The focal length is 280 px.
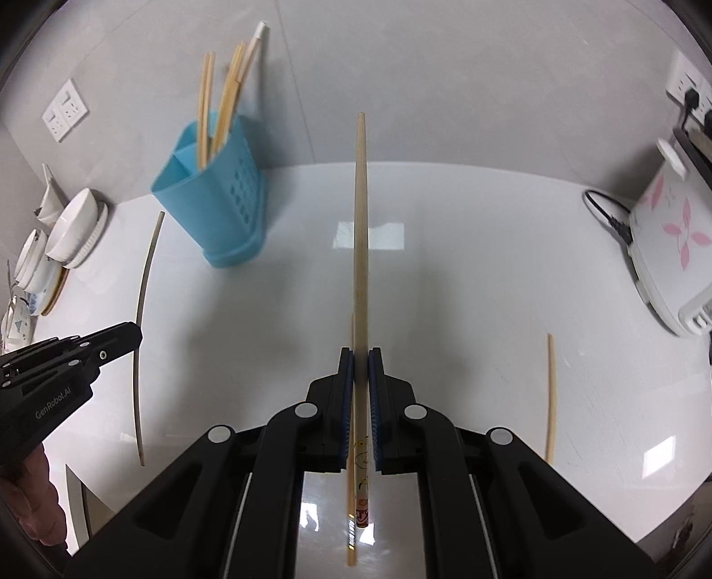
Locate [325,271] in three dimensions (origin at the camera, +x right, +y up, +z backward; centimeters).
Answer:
(-3.1, 1.9, -28.8)

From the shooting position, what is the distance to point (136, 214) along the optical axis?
40.1cm

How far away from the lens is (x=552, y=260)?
0.264 metres

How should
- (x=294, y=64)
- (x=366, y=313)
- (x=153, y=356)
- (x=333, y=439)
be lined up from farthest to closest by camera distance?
(x=153, y=356), (x=294, y=64), (x=366, y=313), (x=333, y=439)

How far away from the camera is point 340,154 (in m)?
0.354

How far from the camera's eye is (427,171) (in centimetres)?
34.5

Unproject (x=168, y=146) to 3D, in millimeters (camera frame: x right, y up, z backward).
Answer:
(-304, 230, -326)

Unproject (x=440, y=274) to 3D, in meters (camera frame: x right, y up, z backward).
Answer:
(0.085, 0.015, -0.271)

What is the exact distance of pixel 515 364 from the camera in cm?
21.9

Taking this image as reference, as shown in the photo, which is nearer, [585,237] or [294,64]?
[294,64]

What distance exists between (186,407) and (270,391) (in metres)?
0.103

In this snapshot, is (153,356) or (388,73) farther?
(153,356)

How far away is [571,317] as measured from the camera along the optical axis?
23.0 centimetres

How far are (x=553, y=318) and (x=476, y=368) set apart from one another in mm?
106

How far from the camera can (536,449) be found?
178 millimetres

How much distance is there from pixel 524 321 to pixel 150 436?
422 mm

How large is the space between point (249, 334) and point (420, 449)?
234 mm

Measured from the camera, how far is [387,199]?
0.326 meters

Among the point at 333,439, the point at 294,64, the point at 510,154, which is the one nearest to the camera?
the point at 333,439

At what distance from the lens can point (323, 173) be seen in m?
0.364

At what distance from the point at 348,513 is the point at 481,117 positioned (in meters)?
0.442

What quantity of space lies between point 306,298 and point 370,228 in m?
0.108

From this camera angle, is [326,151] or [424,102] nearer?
[424,102]
